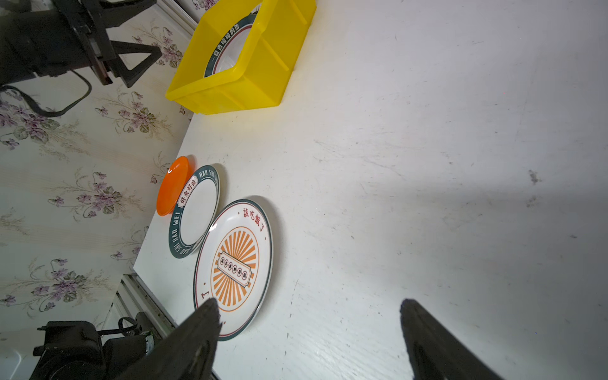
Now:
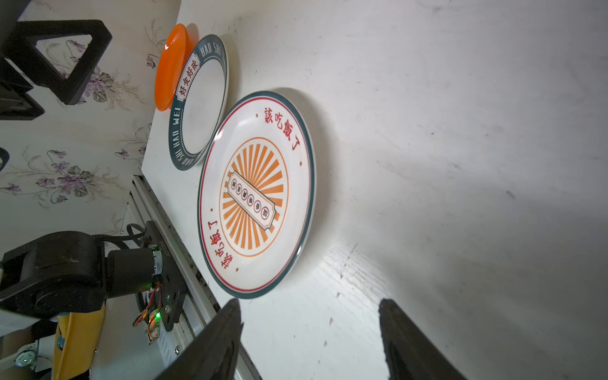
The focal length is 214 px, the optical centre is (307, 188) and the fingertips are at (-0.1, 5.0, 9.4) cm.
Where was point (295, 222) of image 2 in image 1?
[263, 275]
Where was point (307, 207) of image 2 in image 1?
[269, 263]
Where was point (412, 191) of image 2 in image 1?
[319, 243]
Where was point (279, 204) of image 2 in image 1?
[254, 267]
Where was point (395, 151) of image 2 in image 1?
[311, 225]
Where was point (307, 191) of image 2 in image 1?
[269, 254]
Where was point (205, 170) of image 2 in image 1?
[201, 254]
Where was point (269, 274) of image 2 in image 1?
[246, 317]
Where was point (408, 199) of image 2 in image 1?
[318, 248]
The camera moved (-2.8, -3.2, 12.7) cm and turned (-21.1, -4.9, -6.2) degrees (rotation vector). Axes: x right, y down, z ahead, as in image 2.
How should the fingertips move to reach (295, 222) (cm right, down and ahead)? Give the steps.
Match in image 1: (263, 275)
Lens distortion: small, but non-square pixels can throw off triangulation
Depth by eye ≈ 17.0 cm
Right of the camera = (x - centre x) * depth / focal length = (295 - 307) * 17.0 / 214 = -1.0 cm
Down from the camera = (y - centre y) * depth / focal length = (222 - 188) * 17.0 / 214 = 2.7 cm
Offset = (right, down, depth) - fingertips = (-1.0, 2.7, 17.0) - (-0.1, 5.0, 9.4) = (-0.9, -2.3, 7.6) cm
If I closed now, would that point be between the fingertips? no
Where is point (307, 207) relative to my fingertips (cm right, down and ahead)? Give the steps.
Match in image 1: (269, 263)
Lens distortion: small, but non-square pixels can throw off triangulation
Depth by eye ≈ 15.4 cm
Right of the camera = (x - centre x) * depth / focal length = (307 - 307) * 15.4 / 214 = 0.0 cm
Down from the camera = (y - centre y) * depth / focal length = (207 - 188) * 15.4 / 214 = 1.4 cm
Offset = (right, down, depth) - fingertips = (0.0, 1.4, 15.4) - (-0.1, 5.0, 9.4) = (0.1, -3.6, 6.0) cm
If I closed now, would that point be between the fingertips? no
